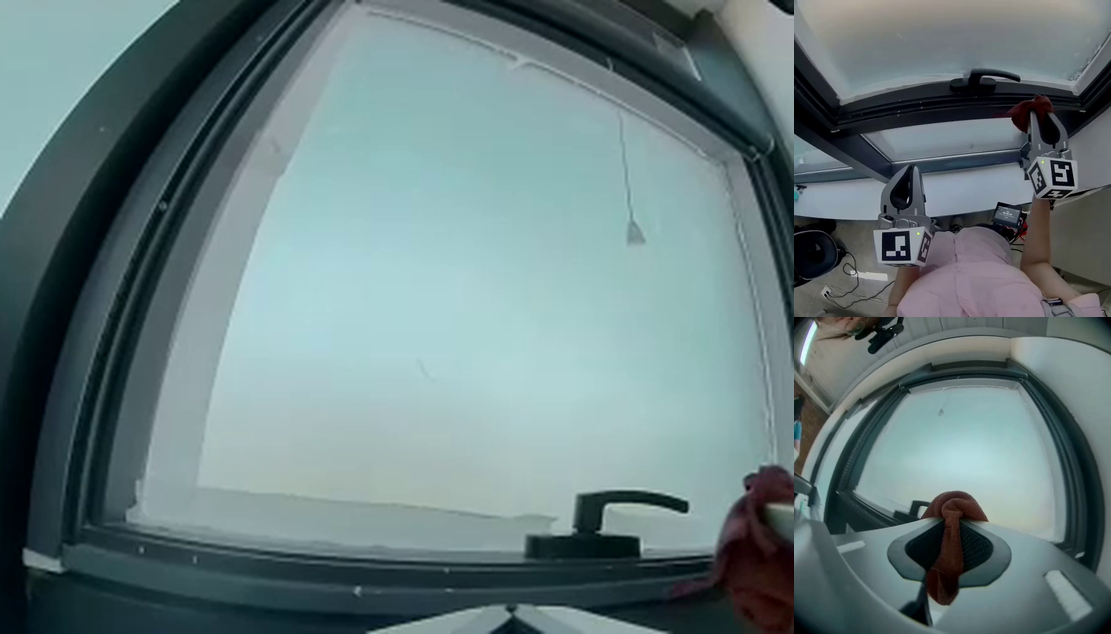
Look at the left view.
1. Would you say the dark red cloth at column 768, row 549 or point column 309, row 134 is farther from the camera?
Farther: point column 309, row 134
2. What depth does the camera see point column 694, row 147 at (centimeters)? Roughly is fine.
The depth is 61 centimeters.
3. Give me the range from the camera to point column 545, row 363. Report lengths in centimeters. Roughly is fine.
Somewhere near 36 centimeters.
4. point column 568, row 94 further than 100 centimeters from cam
No
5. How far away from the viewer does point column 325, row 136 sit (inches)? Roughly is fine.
The depth is 18 inches.
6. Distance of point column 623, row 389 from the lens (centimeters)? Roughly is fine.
Its depth is about 36 centimeters.
